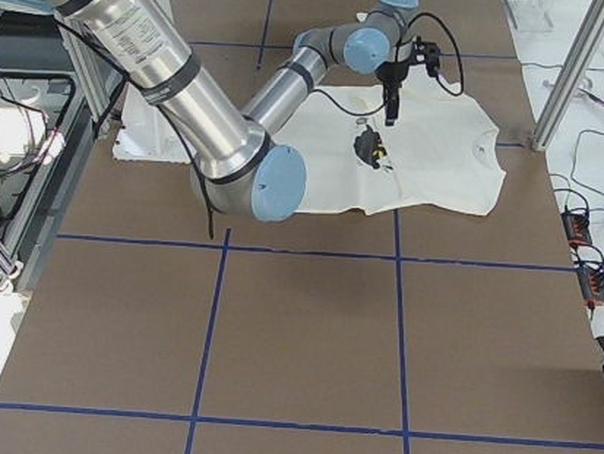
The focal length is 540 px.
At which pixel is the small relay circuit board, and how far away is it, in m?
(576, 226), 1.373 m
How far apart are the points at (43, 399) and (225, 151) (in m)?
0.63
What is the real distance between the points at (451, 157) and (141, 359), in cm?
92.0
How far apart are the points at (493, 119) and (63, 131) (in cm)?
195.7
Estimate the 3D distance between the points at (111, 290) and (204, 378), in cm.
30.4
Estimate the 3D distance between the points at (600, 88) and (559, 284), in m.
0.94
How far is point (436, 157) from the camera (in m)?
1.41
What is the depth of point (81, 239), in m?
1.26
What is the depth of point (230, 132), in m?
0.76
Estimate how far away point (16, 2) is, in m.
0.65
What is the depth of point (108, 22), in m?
0.63
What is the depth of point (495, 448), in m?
0.99
